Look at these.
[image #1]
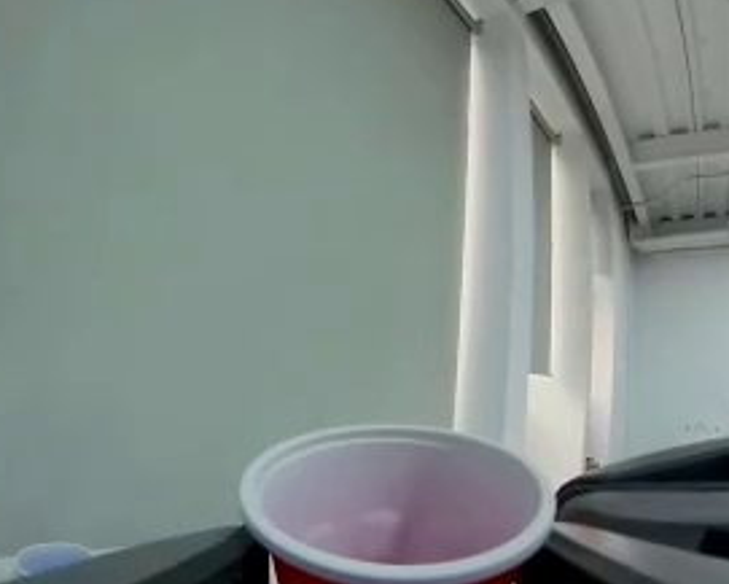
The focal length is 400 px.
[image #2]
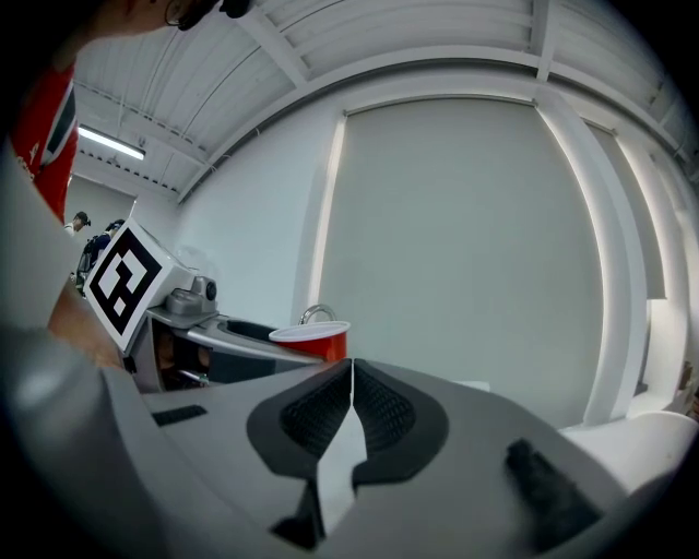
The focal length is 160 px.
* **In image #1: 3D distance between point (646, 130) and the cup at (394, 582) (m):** 3.42
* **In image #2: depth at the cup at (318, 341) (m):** 0.11
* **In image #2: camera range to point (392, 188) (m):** 0.79
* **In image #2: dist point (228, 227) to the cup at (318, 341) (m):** 1.43
